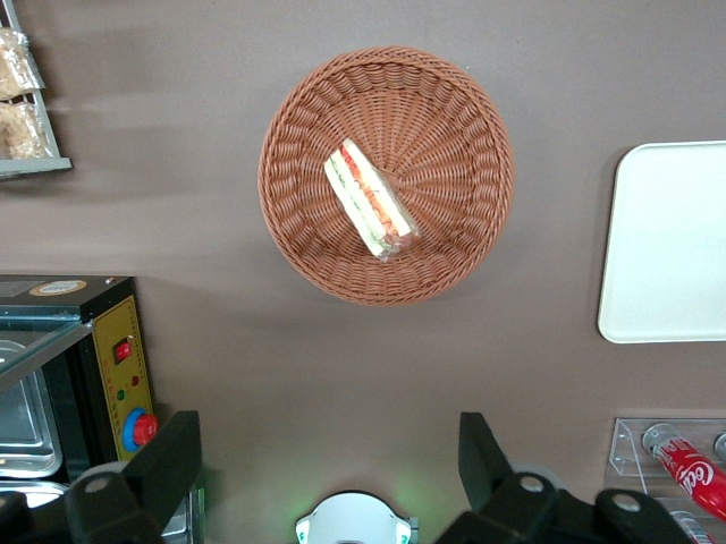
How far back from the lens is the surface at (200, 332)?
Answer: It's 63.1 centimetres away.
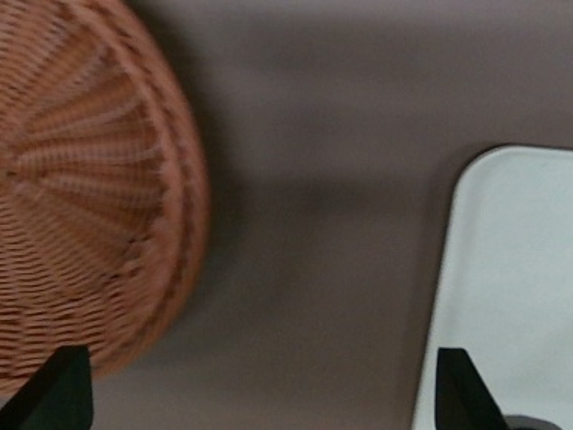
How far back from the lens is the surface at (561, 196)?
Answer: It's 35.1 centimetres away.
